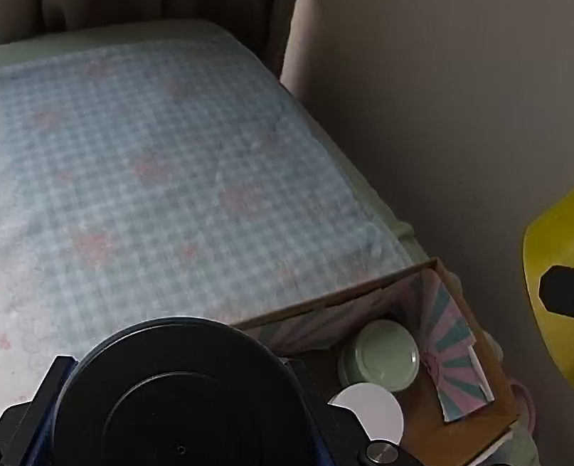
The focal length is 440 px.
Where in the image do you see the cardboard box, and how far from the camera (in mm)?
[457, 454], 305 mm

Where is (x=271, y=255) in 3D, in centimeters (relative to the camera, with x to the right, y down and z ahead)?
(-1.6, 2.3, 45.9)

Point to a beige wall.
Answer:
[536, 34]

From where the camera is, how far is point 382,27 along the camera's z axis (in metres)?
0.666

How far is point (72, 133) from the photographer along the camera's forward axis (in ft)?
1.565

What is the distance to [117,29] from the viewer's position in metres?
0.647

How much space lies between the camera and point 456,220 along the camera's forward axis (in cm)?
67.0

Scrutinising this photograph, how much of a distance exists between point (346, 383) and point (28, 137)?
1.478ft

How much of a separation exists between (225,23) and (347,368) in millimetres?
701

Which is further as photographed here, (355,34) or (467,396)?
(355,34)

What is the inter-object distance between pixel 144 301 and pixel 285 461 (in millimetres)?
337

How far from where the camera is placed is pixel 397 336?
0.396m

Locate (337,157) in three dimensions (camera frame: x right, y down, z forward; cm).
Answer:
(7.2, -10.3, 60.1)

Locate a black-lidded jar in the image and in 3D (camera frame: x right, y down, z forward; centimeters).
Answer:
[178,442], at (-1.8, 3.7, 6.9)

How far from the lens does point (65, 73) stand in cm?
53.0

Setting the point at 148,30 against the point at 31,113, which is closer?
the point at 31,113

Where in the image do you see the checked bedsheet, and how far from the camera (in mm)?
(75, 176), 442 mm

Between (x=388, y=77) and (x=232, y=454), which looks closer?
(x=232, y=454)

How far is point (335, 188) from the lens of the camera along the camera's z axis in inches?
21.35

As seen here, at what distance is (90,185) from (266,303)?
0.748 feet

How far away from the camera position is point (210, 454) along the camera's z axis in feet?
0.231
